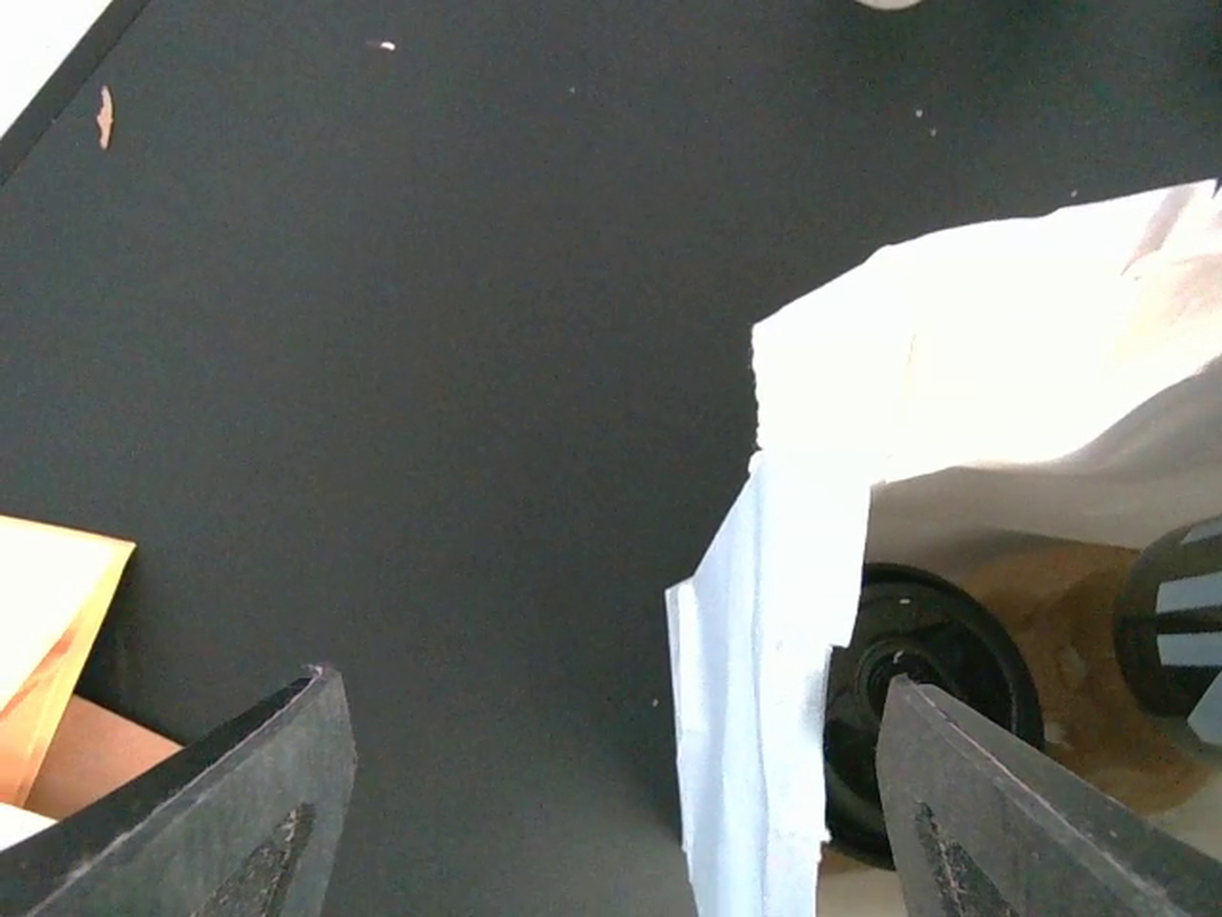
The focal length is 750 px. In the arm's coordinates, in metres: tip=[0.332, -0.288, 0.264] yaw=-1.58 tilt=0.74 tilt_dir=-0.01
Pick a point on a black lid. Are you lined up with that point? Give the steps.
Black lid: pixel (936, 669)
Spot straight below the gripper: (622, 700)
Error right in the image ≈ 0.087 m
Error up in the image ≈ 0.011 m
Image right, in the arm's axes = (cos(yaw), sin(yaw)) = (cos(-1.58), sin(-1.58)) = (-0.009, -1.000)
Image up, in the arm's axes = (-sin(yaw), cos(yaw)) = (1.000, -0.009)
Move = error right × image right + error up × image up = 0.087 × (-0.009, -1.000) + 0.011 × (1.000, -0.009) = (0.010, -0.087) m
Goal = tip + move = (0.332, -0.288) + (0.010, -0.087) = (0.342, -0.375) m
Length of the move = √(0.010² + (-0.087)²) = 0.088 m
Lined up (within 0.02 m)? 0.088 ≥ 0.02, so no
